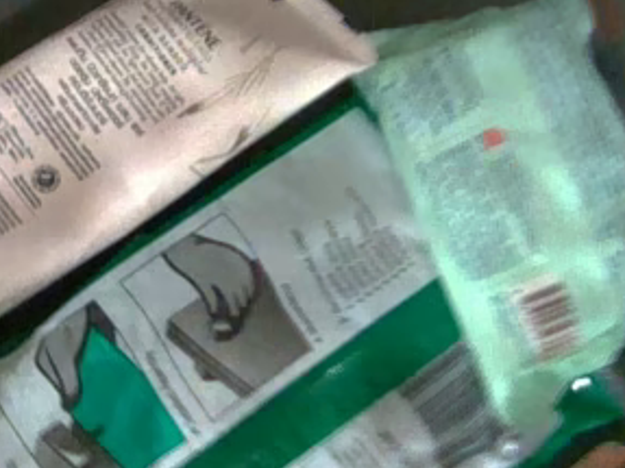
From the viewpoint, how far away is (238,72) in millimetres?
202

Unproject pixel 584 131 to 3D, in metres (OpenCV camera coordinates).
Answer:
(0.086, -0.033, 0.254)

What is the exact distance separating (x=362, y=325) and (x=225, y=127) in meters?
0.08

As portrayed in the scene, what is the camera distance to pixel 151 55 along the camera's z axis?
0.20 meters

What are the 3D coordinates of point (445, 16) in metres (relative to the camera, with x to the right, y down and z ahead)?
(0.045, -0.076, 0.268)

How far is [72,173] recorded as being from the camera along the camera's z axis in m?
0.19

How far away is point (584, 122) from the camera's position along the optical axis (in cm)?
25.4

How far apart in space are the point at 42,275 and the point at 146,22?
7.7cm

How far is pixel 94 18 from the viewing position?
0.644ft

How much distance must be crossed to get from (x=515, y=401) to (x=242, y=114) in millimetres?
134

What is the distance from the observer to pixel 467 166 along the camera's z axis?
0.797 ft

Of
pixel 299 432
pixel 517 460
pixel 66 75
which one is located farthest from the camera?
pixel 517 460

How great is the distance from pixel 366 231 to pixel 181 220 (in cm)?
6.1

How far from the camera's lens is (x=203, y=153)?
0.662 ft

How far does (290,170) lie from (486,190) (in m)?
0.06

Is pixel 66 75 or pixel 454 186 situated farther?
pixel 454 186

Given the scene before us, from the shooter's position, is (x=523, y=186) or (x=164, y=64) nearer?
(x=164, y=64)

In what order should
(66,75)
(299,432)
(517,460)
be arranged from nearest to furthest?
(66,75)
(299,432)
(517,460)

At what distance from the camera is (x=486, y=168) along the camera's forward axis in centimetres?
24.3

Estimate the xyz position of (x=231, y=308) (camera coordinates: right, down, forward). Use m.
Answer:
(-0.026, 0.024, 0.227)

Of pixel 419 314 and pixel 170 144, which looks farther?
pixel 419 314

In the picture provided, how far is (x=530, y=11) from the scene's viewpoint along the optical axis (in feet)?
0.83

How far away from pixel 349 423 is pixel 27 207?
0.12 m
